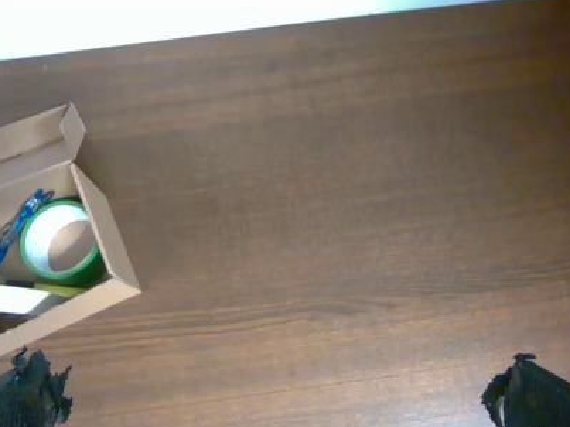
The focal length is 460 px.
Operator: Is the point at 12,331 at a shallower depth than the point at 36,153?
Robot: Yes.
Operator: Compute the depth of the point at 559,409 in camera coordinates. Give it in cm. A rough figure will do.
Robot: ~8 centimeters.
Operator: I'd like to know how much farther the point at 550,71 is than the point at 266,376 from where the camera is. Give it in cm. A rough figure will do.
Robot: ~14 centimeters.
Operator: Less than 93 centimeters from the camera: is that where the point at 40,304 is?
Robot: Yes.
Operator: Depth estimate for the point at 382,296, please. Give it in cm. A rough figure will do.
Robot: ~54 centimeters.
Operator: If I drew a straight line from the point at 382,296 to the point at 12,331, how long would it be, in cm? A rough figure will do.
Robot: ~39 centimeters.
